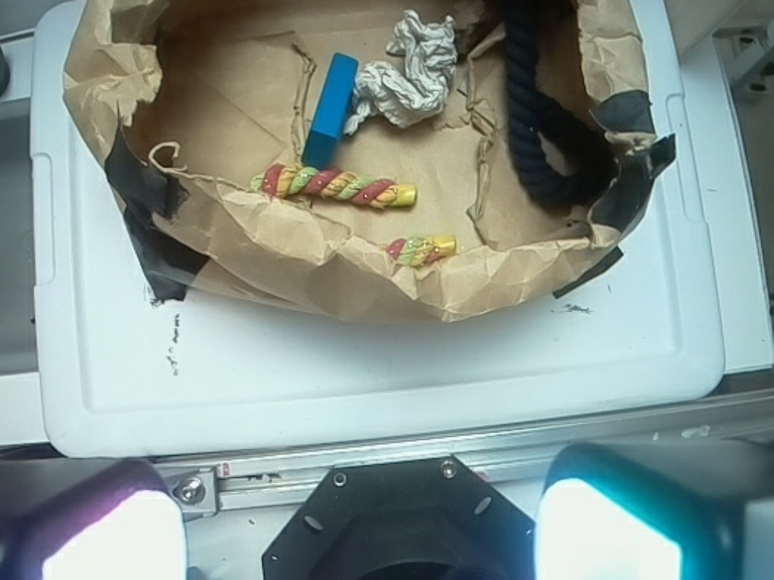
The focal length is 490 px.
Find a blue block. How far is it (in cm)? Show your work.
Pixel: (333, 109)
Edge pixels: (315, 166), (349, 56)
Span in pixels = √((349 − 315)² + (166 − 56)²) = 115 px
Actual span ≈ 6.1 cm
Depth = focal length × actual span / span in pixels = 490 × 6.1 / 115 = 26.0 cm
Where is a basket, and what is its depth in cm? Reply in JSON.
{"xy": [384, 273], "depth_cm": 17.7}
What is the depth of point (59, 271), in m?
0.295
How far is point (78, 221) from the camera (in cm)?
29.7
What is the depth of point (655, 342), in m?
0.283
